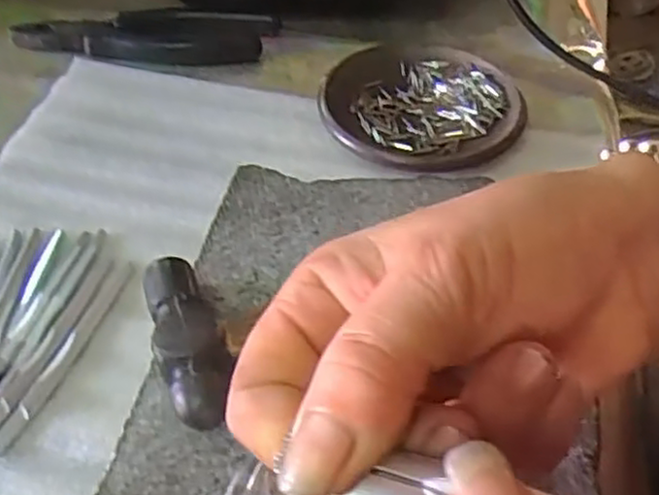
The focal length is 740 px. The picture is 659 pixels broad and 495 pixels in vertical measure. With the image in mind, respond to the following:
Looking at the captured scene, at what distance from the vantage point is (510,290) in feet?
0.533

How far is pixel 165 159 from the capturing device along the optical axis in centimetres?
41.2

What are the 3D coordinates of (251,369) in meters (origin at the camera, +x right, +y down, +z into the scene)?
(-0.019, 0.030, 0.180)

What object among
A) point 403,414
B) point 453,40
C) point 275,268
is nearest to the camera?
point 403,414

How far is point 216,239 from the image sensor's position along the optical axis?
293 mm

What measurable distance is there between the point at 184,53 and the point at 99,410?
24.7 centimetres

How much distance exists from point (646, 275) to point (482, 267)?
55mm

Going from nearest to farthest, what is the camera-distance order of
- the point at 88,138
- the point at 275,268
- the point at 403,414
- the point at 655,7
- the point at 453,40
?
the point at 403,414, the point at 275,268, the point at 88,138, the point at 453,40, the point at 655,7

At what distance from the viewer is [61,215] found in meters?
0.378

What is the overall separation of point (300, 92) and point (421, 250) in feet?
1.002

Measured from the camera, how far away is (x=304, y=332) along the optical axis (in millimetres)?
184

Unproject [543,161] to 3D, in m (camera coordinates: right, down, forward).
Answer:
(0.119, -0.048, 0.409)

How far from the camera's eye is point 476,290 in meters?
0.160

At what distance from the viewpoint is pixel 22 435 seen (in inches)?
11.61

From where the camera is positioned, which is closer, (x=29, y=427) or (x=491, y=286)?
(x=491, y=286)

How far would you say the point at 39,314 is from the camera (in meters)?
0.332

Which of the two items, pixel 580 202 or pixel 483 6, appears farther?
pixel 483 6

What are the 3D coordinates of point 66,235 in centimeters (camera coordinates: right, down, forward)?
(-13.2, -0.6, 36.9)

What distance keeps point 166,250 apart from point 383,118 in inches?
5.81

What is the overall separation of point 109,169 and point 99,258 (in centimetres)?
6.4

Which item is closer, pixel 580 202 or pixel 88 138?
pixel 580 202

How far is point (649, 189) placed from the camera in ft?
0.652

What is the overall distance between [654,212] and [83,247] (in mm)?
267
